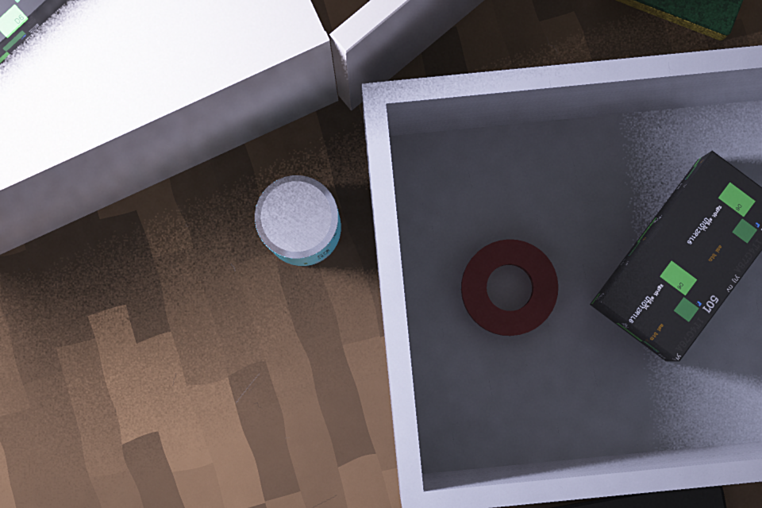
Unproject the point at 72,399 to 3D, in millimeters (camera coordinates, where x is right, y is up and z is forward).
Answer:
(-212, -100, 1673)

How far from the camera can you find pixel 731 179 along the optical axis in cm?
160.0

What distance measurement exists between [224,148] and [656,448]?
360 mm

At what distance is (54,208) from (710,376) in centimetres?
46.5

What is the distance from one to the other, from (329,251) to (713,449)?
28.9 centimetres

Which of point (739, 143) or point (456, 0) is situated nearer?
point (456, 0)

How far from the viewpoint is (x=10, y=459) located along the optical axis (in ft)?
5.482

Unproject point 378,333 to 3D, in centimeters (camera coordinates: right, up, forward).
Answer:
(-0.2, -5.5, 167.5)

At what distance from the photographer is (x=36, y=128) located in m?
1.360

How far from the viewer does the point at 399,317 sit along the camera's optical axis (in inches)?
57.31

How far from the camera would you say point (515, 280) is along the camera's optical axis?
1.674 metres

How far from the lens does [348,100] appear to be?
162.4 cm

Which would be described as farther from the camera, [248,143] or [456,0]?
[248,143]

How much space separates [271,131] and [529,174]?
180 mm

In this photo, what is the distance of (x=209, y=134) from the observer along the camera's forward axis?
1542 millimetres

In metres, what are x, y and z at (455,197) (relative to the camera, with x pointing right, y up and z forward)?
(0.051, 0.039, 1.676)

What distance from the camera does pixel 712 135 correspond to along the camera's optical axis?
167.9 cm

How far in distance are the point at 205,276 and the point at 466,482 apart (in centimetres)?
27.6

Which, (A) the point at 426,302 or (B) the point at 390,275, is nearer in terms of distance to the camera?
(B) the point at 390,275

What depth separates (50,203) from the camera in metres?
1.522

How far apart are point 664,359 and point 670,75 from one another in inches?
10.50
